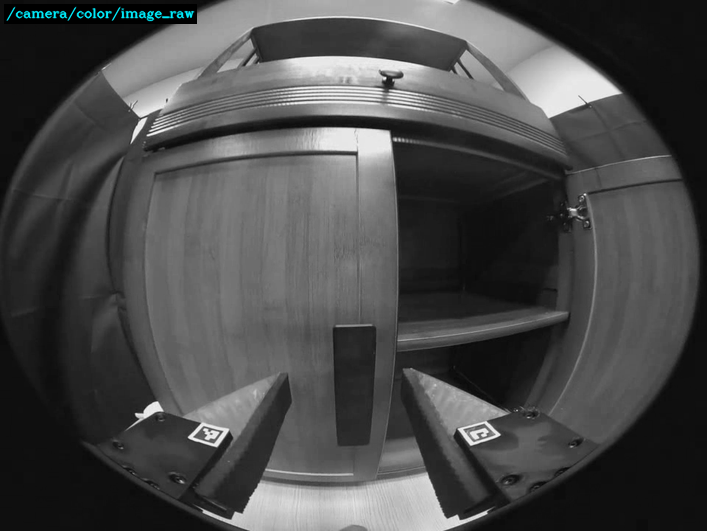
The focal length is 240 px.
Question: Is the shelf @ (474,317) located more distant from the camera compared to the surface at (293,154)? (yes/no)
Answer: Yes

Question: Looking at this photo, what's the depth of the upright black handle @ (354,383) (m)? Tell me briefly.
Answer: Roughly 0.168 m.

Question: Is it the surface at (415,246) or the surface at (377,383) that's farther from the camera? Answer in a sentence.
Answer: The surface at (415,246) is the more distant one.

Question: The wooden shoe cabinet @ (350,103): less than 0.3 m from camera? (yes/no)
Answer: Yes

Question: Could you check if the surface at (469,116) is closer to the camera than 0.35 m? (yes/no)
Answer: Yes

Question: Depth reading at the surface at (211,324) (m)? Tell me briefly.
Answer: About 0.181 m.

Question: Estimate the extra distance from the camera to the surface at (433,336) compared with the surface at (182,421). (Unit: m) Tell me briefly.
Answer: About 0.156 m further away.

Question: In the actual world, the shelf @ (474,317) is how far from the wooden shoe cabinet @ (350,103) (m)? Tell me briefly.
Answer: About 0.313 m.

